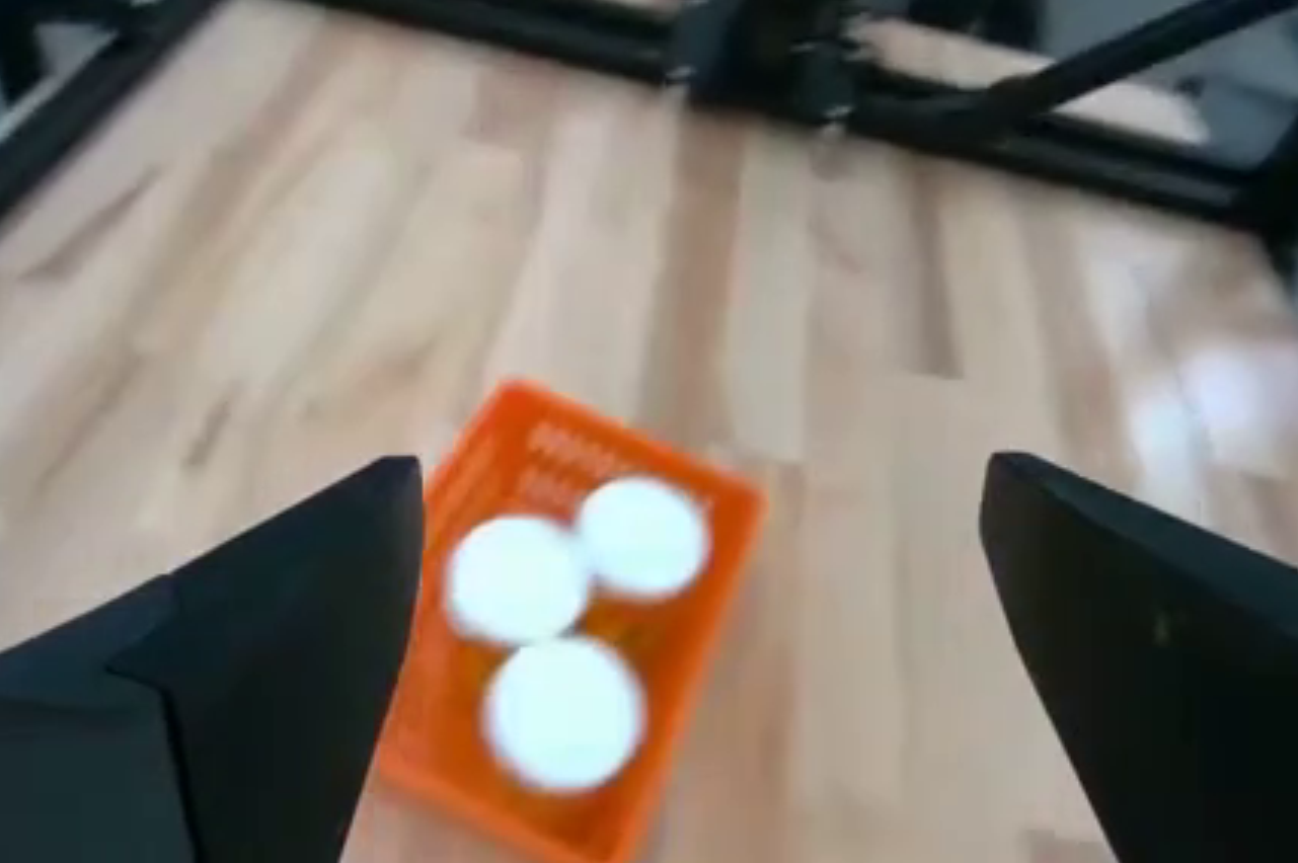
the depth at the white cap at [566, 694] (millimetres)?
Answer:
292 mm or so.
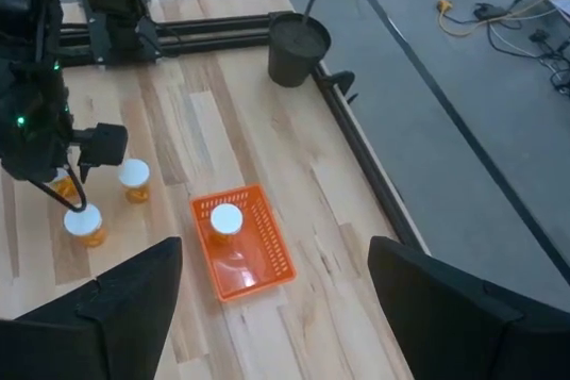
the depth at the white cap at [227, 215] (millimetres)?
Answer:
485 mm or so.
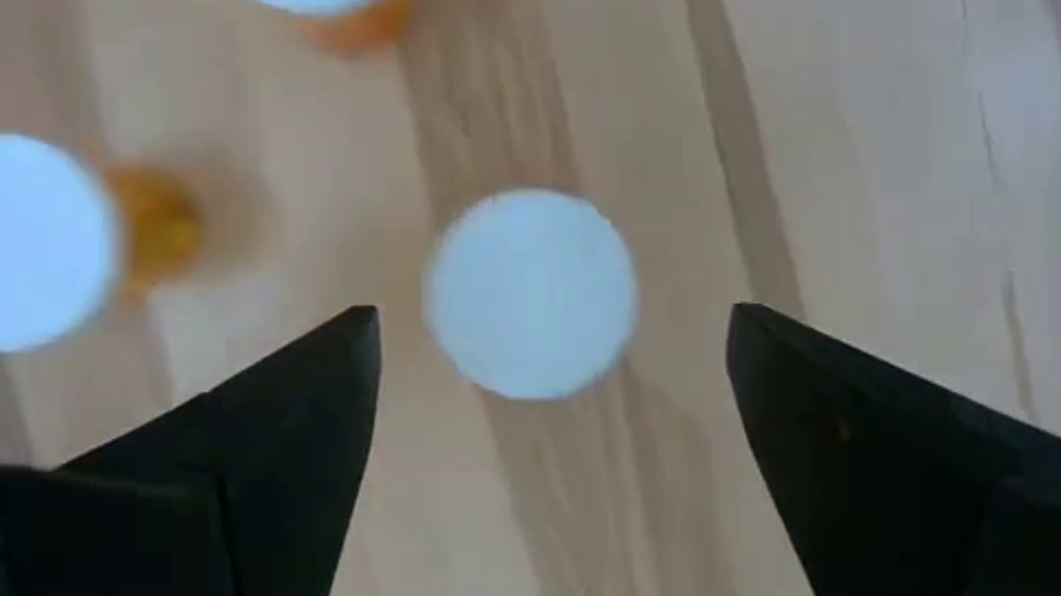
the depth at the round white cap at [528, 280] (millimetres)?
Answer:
153 mm or so.
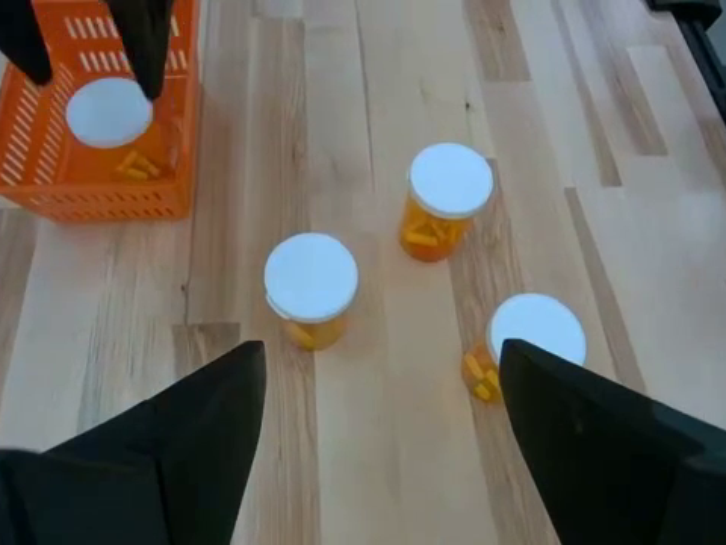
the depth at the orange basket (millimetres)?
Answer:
302 mm or so.
